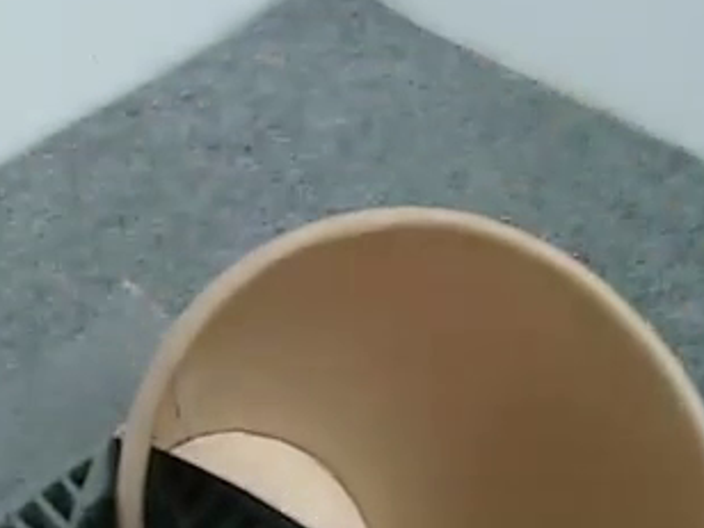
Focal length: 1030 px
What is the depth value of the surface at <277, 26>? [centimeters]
It's 62.4 cm away.

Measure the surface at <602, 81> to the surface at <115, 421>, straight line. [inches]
About 13.5 in apart.

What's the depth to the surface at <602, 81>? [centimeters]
I'd say 59.9 cm.

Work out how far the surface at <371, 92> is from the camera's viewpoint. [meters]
I'd estimate 0.586 m.

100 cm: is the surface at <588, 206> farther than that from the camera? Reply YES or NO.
NO

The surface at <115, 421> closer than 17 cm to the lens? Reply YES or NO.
NO

